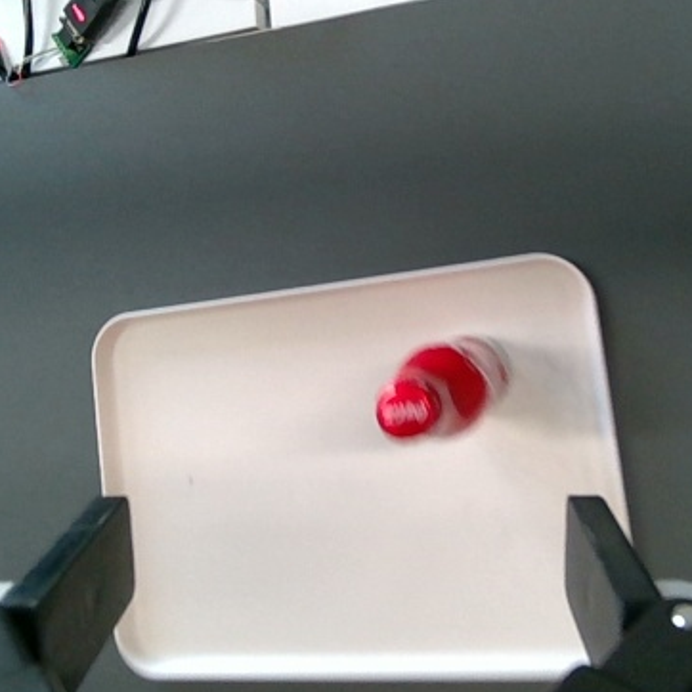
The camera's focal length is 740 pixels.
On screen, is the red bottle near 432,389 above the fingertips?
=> yes
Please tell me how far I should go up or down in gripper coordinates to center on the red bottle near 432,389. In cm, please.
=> down: 3.3 cm
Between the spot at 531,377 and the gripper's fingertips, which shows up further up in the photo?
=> the spot at 531,377
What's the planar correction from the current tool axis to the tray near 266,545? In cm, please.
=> left: 7.7 cm, then down: 19.7 cm
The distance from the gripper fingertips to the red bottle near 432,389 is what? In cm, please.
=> 19.6 cm
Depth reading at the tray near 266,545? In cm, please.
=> 52.0 cm
